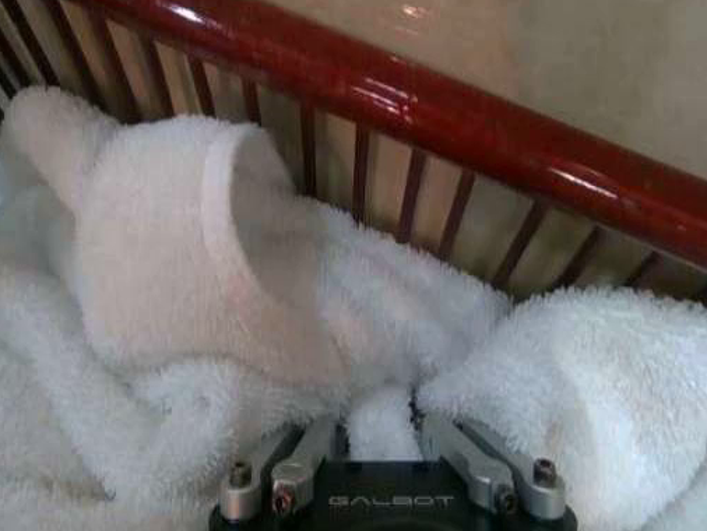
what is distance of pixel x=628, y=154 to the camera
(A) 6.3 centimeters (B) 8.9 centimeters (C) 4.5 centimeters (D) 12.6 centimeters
(D) 12.6 centimeters
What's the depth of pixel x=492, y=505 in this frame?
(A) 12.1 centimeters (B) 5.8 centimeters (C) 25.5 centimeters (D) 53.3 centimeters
(A) 12.1 centimeters
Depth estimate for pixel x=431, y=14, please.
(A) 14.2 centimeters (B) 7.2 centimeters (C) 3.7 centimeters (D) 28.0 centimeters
(A) 14.2 centimeters
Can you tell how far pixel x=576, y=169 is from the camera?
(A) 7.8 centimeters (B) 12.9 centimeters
(B) 12.9 centimeters
